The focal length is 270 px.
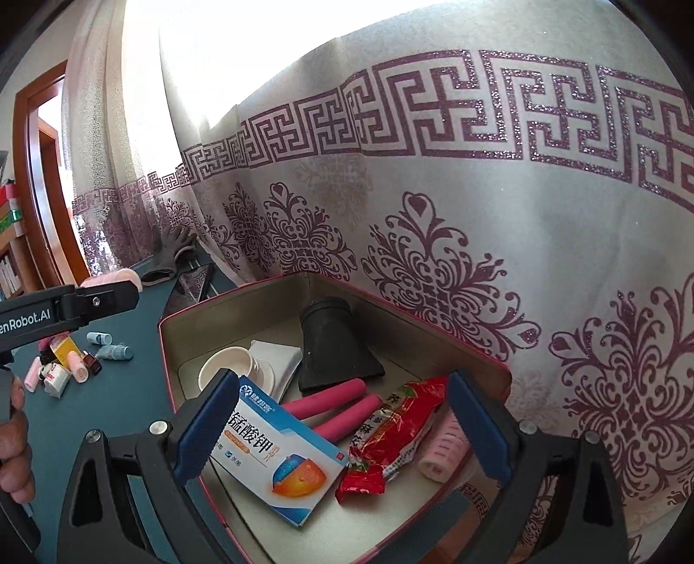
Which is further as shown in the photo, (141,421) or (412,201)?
(141,421)

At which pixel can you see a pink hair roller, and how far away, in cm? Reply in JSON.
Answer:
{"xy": [447, 447], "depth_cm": 13.1}

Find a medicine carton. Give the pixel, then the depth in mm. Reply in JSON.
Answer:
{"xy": [278, 451], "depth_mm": 131}

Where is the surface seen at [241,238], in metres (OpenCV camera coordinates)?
(-0.146, -0.084, 0.363)

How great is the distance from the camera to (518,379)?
14.3 cm

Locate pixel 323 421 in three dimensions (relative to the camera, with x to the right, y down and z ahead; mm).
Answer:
(-13, 91, 180)

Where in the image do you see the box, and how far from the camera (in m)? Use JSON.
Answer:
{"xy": [174, 343], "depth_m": 0.221}

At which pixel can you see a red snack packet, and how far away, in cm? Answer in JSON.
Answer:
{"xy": [391, 430], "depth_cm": 14.9}

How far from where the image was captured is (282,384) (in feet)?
0.67

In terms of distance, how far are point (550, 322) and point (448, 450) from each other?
94 millimetres

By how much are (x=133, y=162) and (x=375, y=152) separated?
2.566 feet

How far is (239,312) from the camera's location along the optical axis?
0.27 meters

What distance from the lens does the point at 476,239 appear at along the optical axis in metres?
0.12

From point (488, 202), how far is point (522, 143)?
0.03 meters

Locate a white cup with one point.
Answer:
(227,362)

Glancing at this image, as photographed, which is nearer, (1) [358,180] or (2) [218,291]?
(1) [358,180]

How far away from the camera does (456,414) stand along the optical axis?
0.315ft

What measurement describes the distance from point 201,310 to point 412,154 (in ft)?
0.76

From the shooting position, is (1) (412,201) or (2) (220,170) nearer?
(1) (412,201)

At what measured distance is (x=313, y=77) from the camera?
145 millimetres

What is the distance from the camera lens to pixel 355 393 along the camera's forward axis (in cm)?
19.3

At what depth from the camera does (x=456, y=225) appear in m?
0.12
